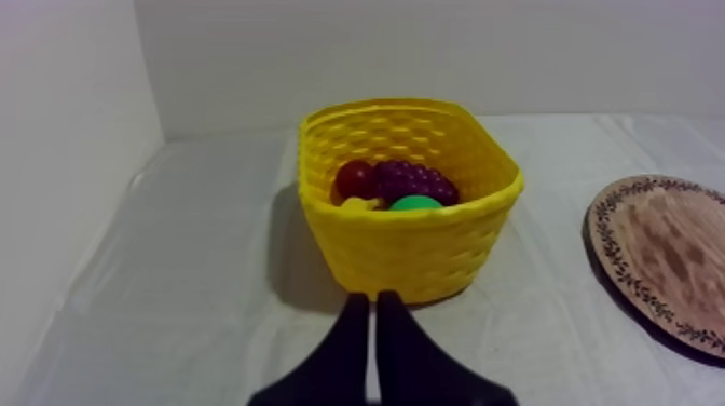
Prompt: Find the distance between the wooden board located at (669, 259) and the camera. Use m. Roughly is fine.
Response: about 0.36 metres

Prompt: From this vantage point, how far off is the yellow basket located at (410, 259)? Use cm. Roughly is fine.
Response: about 32 centimetres

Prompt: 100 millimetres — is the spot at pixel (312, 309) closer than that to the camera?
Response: no

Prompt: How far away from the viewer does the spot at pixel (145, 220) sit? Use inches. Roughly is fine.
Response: about 20 inches

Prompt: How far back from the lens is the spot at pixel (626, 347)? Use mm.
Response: about 292 millimetres

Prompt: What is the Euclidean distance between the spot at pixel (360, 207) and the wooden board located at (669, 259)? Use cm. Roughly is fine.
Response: about 35 centimetres

